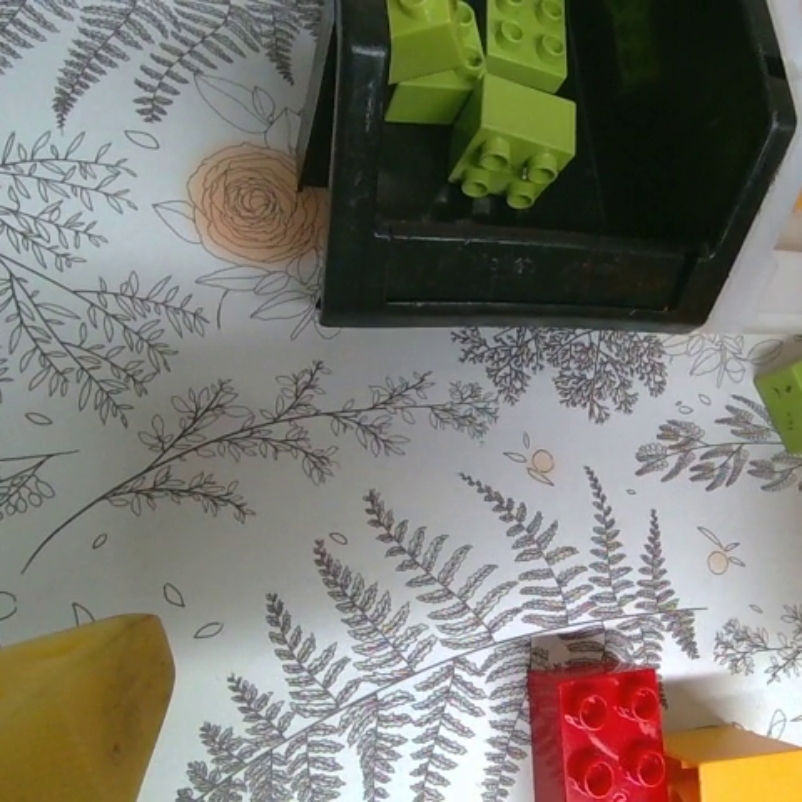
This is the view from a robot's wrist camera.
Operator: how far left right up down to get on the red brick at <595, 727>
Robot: Right 1.1 inches and down 3.1 inches.
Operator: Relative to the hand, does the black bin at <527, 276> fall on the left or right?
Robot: Right.
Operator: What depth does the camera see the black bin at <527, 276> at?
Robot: Roughly 7.0 inches.
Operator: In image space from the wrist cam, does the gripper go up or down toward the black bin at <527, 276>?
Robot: Up.
